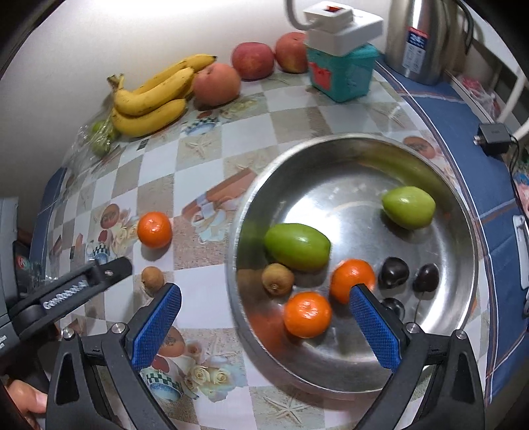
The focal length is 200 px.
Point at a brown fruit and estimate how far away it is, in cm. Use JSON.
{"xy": [278, 279], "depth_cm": 15.3}
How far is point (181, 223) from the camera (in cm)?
21.4
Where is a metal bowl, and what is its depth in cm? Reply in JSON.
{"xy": [327, 184], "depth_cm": 19.3}
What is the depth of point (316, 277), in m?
0.170
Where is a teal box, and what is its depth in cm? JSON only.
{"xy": [344, 78], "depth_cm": 18.8}
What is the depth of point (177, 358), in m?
0.166
